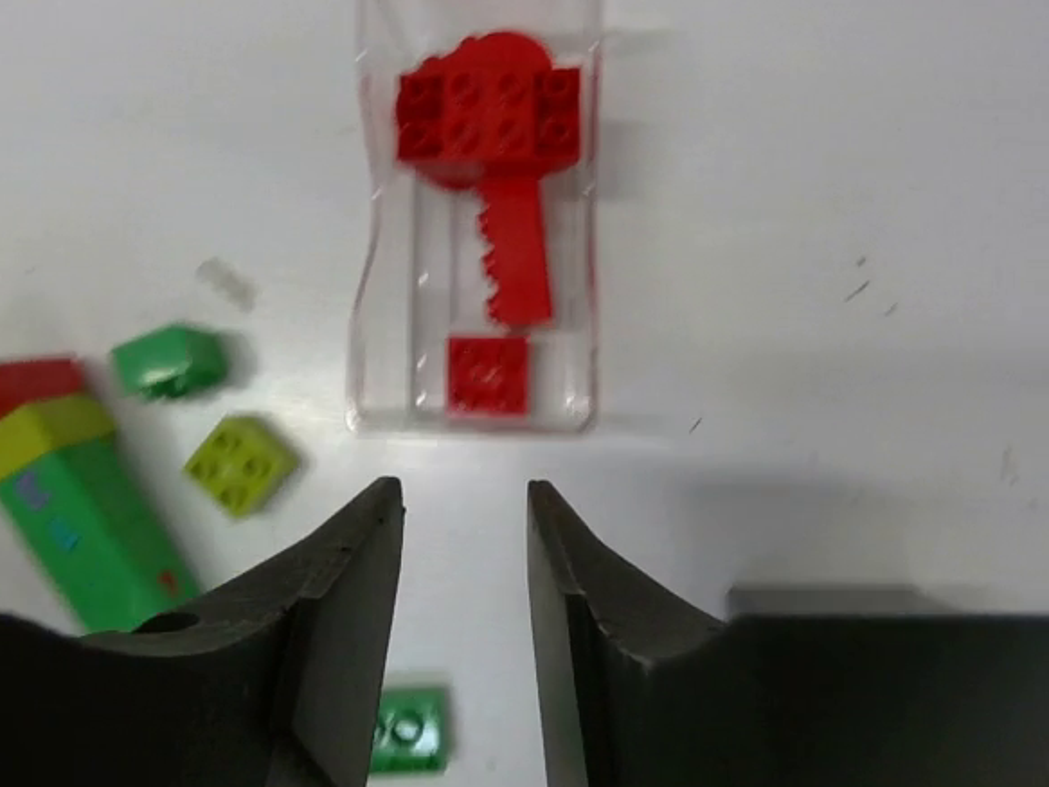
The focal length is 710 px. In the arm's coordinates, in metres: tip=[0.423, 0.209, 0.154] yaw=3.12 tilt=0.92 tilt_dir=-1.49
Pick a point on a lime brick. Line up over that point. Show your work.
Lime brick: pixel (44, 427)
Where the gripper would land: (522, 466)
Offset right in the picture ≈ -0.175 m
Offset up in the picture ≈ 0.014 m
Picture right, in the arm's axes = (cos(yaw), sin(yaw)) = (cos(3.12), sin(3.12)) = (-1.000, 0.022)
Picture up, in the arm's axes = (-sin(yaw), cos(yaw)) = (-0.022, -1.000)
Move = offset right × picture right + offset up × picture up = -0.175 × (-1.000, 0.022) + 0.014 × (-0.022, -1.000) = (0.175, -0.018) m
Target = tip + move = (0.423, 0.209) + (0.175, -0.018) = (0.598, 0.191) m
Distance to move = √(0.175² + (-0.018)²) = 0.176 m
Already lined up (within 0.02 m)? 0.176 ≥ 0.02, so no
